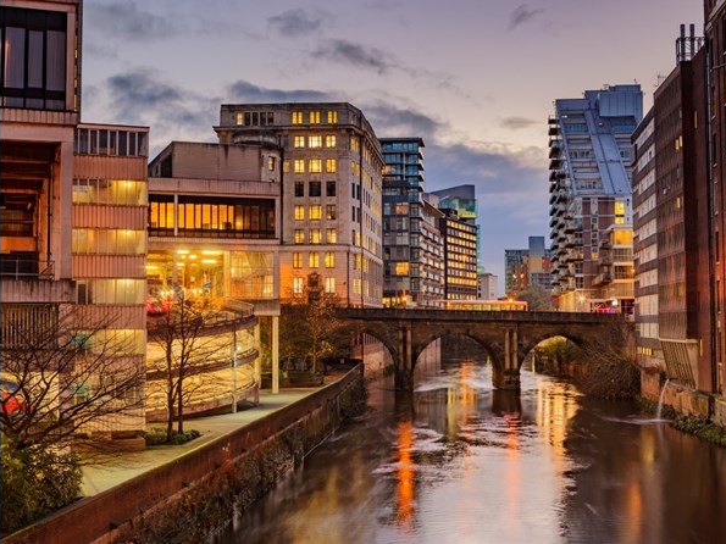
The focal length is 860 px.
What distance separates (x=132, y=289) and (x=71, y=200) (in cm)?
444

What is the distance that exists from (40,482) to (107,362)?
12.7 m

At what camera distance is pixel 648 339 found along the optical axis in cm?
7233

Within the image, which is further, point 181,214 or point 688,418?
point 181,214

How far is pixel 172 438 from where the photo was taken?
35.8 m

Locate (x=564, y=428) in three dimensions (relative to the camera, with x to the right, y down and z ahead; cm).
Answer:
(1428, 1112, 6097)

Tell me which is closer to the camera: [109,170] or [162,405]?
[109,170]

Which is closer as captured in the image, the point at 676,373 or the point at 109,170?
the point at 109,170

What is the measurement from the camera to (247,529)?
33662 mm

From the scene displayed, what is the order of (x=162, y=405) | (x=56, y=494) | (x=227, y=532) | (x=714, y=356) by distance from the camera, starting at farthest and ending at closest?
(x=714, y=356), (x=162, y=405), (x=227, y=532), (x=56, y=494)

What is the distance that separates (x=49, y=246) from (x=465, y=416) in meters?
40.1

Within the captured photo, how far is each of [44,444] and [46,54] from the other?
52.3ft

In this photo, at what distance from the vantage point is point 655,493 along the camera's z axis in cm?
4066

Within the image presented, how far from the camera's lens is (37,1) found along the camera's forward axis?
32.6 metres

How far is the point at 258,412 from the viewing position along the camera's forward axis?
47.6m

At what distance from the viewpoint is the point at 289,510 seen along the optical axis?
3713 centimetres

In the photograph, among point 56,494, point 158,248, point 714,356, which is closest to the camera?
point 56,494

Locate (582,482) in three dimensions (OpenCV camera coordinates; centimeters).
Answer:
(1100, 1055, 4306)

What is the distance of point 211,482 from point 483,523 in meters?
11.1

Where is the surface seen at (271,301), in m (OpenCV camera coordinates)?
(-6.26, 2.05, 59.23)

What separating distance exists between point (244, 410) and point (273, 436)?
5.37m

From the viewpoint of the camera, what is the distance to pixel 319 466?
4734cm

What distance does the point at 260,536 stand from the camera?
3287 centimetres
